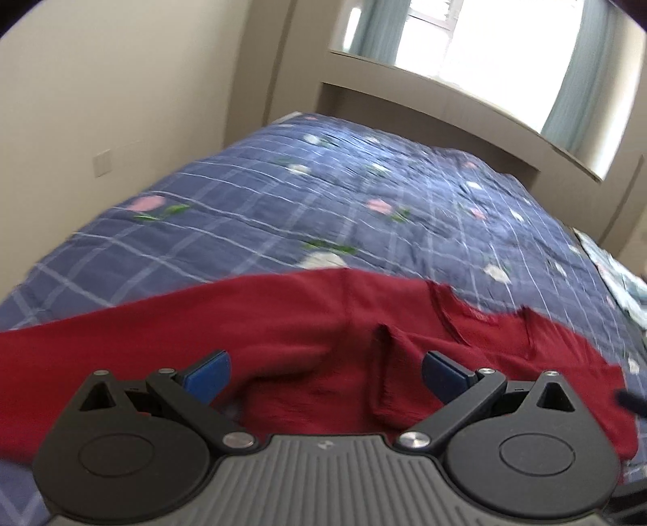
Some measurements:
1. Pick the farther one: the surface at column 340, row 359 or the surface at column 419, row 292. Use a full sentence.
Of the surface at column 340, row 359 and the surface at column 419, row 292, the one farther from the camera is the surface at column 419, row 292.
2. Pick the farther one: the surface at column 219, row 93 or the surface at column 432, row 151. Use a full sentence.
Of the surface at column 219, row 93 and the surface at column 432, row 151, the one farther from the camera is the surface at column 219, row 93.
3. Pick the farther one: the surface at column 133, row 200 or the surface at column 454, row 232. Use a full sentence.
Of the surface at column 133, row 200 and the surface at column 454, row 232, the one farther from the camera is the surface at column 454, row 232.
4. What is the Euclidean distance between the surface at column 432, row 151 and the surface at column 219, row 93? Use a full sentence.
Going straight from the surface at column 432, row 151 to the surface at column 219, row 93 covers 1.224m.
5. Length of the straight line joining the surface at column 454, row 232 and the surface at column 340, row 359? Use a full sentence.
Taking depth into account, the surface at column 454, row 232 and the surface at column 340, row 359 are 0.380m apart.
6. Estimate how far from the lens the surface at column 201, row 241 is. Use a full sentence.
The distance from the camera to the surface at column 201, row 241 is 0.294m.
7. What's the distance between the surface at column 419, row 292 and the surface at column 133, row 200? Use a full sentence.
The 3D distance between the surface at column 419, row 292 and the surface at column 133, row 200 comes to 0.372m.
